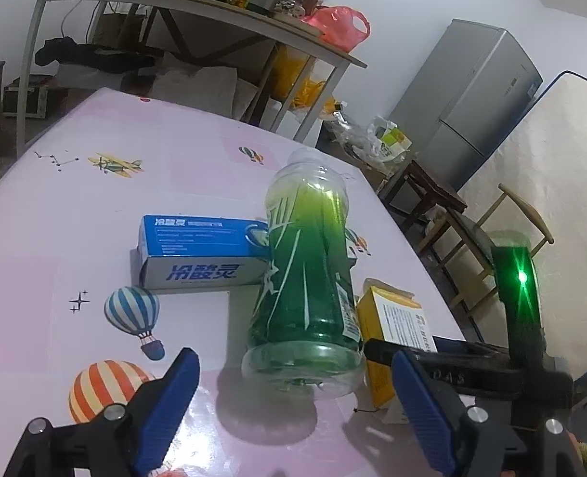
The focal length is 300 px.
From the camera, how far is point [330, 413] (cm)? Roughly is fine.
20
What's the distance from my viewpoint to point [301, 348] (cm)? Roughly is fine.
14
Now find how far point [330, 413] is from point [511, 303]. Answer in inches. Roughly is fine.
6
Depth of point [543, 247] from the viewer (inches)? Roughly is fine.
45
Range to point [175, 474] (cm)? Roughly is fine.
12
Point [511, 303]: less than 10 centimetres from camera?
No.
